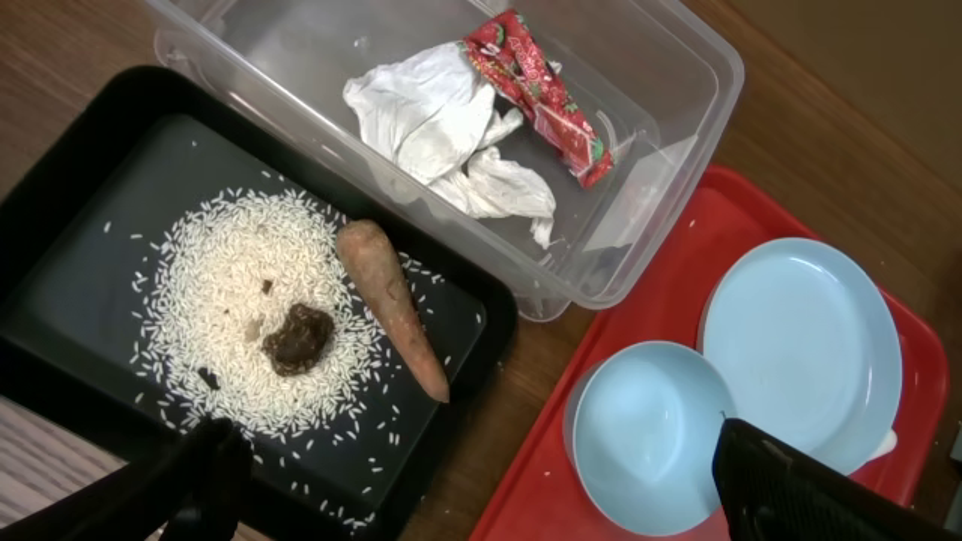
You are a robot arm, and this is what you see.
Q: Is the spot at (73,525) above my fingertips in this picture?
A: No.
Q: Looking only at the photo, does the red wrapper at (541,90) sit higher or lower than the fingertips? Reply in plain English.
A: In the photo, the red wrapper at (541,90) appears higher than the fingertips.
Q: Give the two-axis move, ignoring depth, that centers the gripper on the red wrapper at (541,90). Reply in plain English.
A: Translate 41mm right and 36mm up.
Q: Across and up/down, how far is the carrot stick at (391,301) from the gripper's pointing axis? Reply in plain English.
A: Go 55mm left and 74mm down.
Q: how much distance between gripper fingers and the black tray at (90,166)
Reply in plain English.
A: 307mm.
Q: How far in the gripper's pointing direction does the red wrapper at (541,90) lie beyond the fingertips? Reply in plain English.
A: 289mm in the pointing direction.
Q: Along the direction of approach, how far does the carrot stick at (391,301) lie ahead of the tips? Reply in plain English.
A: Something like 188mm.
